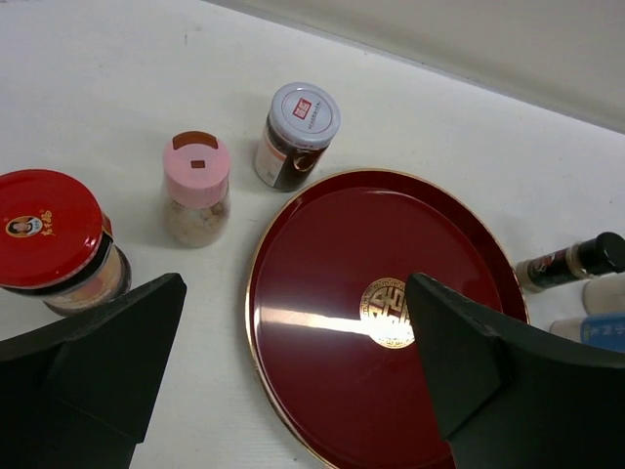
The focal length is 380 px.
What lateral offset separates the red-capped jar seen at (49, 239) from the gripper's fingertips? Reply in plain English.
It comes to 12.9 centimetres to the left.
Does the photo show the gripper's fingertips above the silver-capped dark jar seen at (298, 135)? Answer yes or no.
No.
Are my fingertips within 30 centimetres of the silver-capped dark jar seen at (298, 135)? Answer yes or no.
yes
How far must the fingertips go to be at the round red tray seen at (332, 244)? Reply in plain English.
Approximately 24.3 centimetres.
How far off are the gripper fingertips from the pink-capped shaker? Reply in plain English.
13.8 centimetres away.
